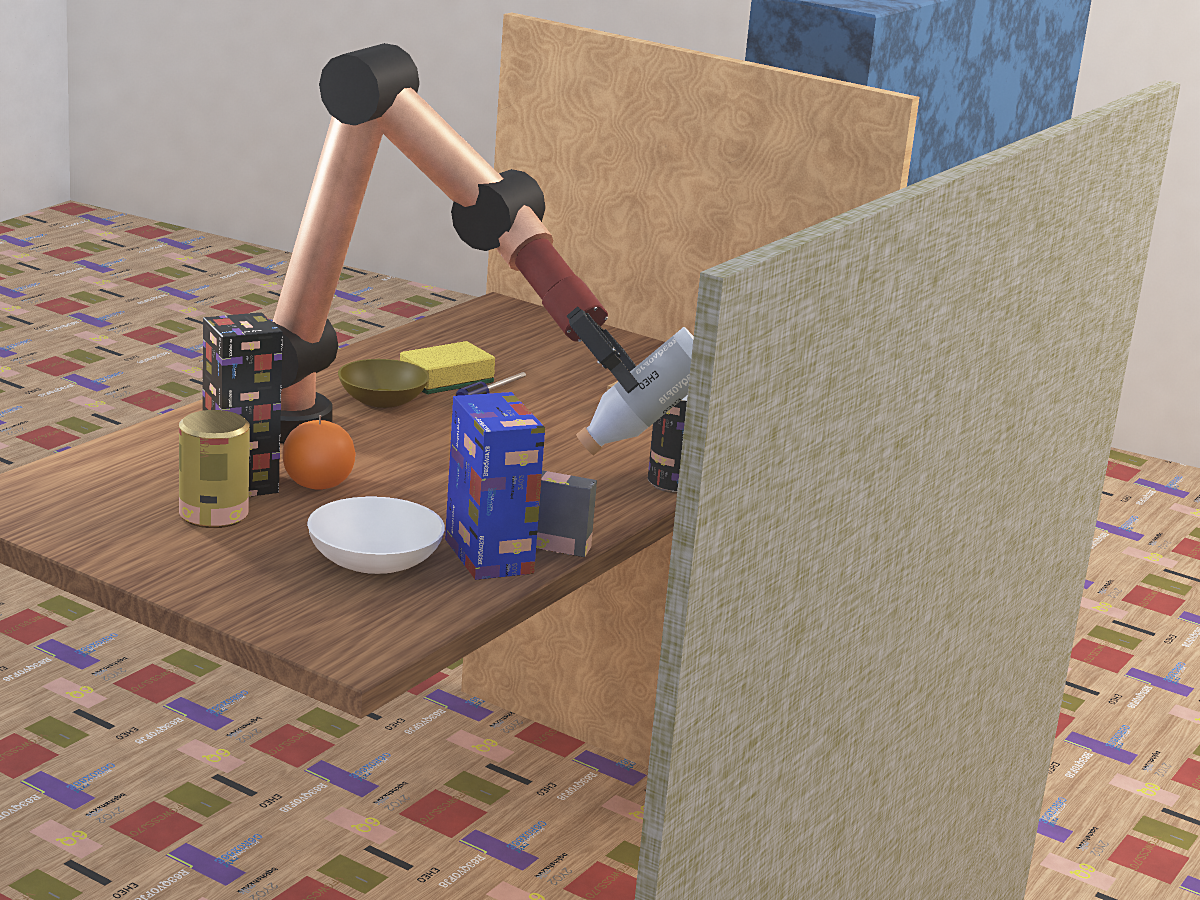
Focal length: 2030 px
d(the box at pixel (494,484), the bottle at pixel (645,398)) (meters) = 0.21
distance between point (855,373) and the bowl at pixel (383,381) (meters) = 0.94
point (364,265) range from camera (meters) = 5.22
